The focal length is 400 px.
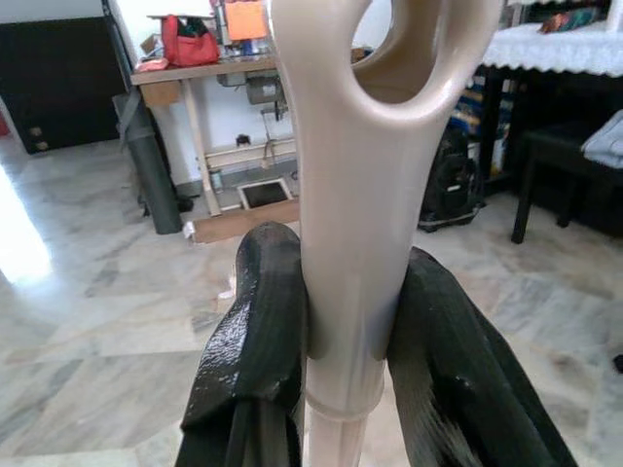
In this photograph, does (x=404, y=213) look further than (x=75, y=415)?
No

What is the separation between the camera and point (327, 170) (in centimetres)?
6.1

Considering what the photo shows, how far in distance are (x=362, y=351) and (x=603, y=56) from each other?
1.418 metres

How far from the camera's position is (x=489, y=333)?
0.219 ft

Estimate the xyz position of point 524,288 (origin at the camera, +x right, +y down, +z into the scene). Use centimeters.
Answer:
(66.3, 18.2, 126.2)

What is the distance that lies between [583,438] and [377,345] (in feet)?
3.420

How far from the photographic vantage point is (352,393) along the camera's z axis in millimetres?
93

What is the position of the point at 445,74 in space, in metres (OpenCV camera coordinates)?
(0.020, -0.025, 0.063)

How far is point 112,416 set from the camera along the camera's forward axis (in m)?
0.977

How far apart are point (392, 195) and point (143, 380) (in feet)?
3.871

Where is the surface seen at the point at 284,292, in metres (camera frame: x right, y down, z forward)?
(-0.006, 0.011, 0.074)

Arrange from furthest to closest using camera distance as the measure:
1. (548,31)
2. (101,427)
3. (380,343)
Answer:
1. (548,31)
2. (101,427)
3. (380,343)

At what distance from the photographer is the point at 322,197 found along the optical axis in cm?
6.4

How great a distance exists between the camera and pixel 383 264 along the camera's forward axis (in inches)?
2.75

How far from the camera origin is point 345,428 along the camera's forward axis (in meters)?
0.112

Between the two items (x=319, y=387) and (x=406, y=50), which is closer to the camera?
(x=406, y=50)

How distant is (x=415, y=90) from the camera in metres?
0.069

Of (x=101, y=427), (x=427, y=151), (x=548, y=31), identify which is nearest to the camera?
(x=427, y=151)

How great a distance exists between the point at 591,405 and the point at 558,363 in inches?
4.57

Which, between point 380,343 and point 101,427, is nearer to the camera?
point 380,343

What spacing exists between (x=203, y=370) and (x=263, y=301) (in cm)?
1.6

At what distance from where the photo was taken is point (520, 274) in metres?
1.320

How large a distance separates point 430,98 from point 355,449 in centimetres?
11.1
